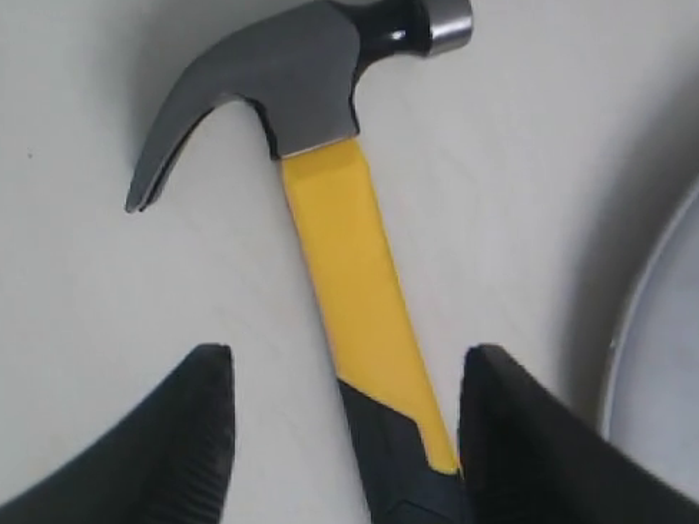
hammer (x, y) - (x=348, y=272)
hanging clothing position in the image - not found
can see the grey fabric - no
